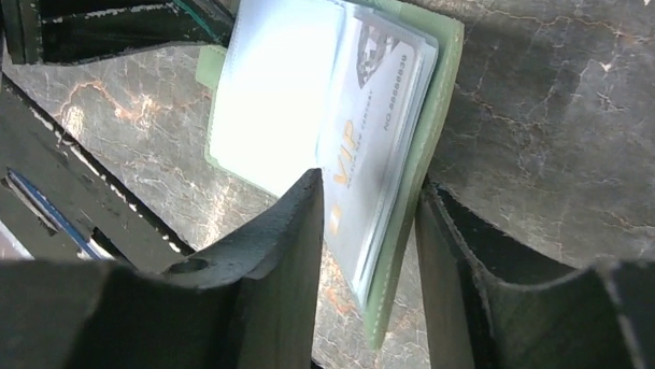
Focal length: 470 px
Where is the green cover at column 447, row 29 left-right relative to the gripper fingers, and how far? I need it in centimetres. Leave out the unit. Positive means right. +2.5
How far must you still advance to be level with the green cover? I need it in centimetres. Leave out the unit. 3.4
